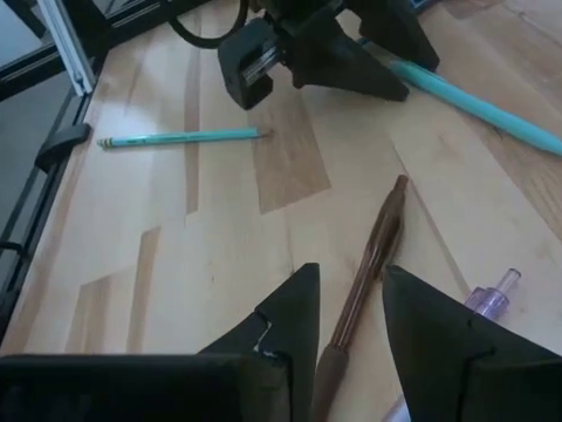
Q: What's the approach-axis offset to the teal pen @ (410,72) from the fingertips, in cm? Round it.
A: 18 centimeters
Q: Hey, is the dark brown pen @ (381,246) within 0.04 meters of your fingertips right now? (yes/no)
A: no
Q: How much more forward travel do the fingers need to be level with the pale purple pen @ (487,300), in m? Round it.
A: 0.04 meters
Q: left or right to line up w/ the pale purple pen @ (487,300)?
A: right
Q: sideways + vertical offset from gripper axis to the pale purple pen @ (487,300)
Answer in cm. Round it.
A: 6 centimeters to the right, then 3 centimeters down
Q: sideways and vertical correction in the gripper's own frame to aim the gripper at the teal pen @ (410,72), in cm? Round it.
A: 5 centimeters to the right, then 6 centimeters up
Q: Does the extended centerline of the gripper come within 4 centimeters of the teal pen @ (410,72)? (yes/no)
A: no
